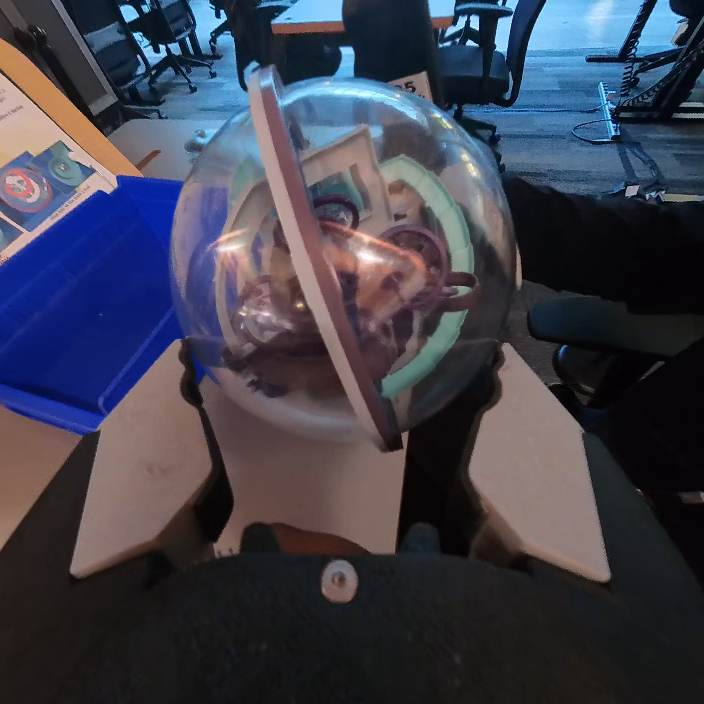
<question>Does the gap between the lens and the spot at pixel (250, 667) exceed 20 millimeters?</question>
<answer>Yes.</answer>
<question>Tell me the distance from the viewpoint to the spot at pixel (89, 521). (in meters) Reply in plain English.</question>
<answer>Relative to the camera, the spot at pixel (89, 521) sits at a depth of 0.059 meters.</answer>
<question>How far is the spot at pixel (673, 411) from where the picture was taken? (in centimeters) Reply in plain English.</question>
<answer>The camera is separated from the spot at pixel (673, 411) by 29.5 centimeters.</answer>
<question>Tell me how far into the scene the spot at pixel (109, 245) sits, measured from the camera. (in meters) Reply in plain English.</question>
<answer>Seen from the camera, the spot at pixel (109, 245) lies at a depth of 0.403 meters.</answer>
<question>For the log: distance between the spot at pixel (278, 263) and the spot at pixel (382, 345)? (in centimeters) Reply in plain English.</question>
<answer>A straight line from the spot at pixel (278, 263) to the spot at pixel (382, 345) would be 3.8 centimeters long.</answer>
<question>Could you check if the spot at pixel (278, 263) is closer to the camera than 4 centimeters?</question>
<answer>No.</answer>
